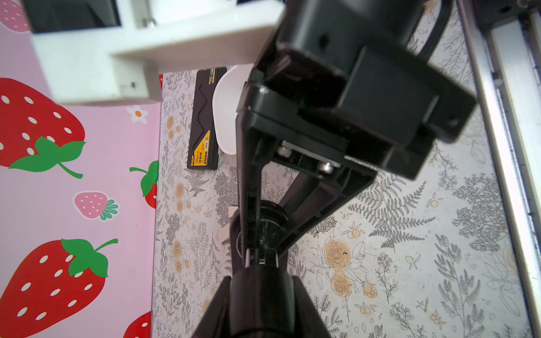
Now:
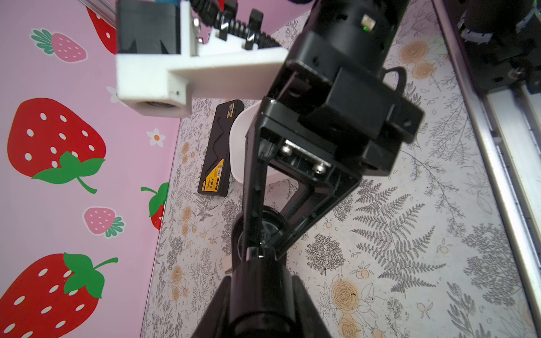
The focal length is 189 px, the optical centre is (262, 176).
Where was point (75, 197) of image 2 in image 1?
[60, 184]
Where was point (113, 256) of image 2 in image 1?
[113, 237]
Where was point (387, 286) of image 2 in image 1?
[377, 243]
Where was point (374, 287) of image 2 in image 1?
[364, 245]
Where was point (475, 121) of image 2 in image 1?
[476, 62]
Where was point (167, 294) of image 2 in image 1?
[170, 267]
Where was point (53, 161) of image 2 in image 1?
[28, 148]
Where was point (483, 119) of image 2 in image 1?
[485, 59]
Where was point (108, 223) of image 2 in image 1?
[101, 207]
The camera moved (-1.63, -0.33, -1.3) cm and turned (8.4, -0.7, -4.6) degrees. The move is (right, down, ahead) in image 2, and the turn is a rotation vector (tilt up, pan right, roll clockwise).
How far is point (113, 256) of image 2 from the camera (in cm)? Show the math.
Same point in image 1: (113, 237)
Lens distortion: small, but non-square pixels can throw off triangulation
Estimated depth ≈ 51.4 cm
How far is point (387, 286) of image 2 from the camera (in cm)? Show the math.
Same point in image 1: (377, 243)
Lens distortion: small, but non-square pixels can throw off triangulation
Estimated depth ≈ 26.0 cm
